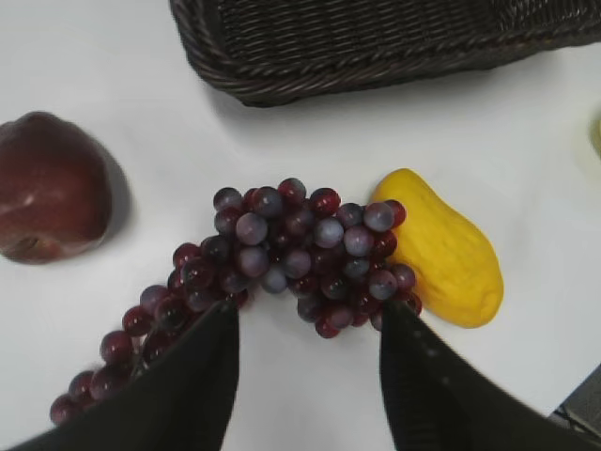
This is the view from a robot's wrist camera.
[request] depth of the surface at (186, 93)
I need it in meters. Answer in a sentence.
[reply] The surface at (186, 93) appears at a camera distance of 0.323 m.
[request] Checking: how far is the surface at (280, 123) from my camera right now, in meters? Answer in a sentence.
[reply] In camera coordinates, the surface at (280, 123) has a depth of 0.334 m.
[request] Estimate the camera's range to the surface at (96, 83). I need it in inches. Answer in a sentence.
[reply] From the viewpoint of this photo, the surface at (96, 83) is 12.3 in away.
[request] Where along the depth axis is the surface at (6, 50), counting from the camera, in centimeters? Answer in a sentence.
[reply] Measured from the camera, the surface at (6, 50) is 30.2 cm away.
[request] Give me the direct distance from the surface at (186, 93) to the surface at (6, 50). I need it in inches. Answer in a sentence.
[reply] The segment joining the surface at (186, 93) and the surface at (6, 50) has a length of 4.6 in.
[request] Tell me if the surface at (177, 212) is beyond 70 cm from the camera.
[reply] No
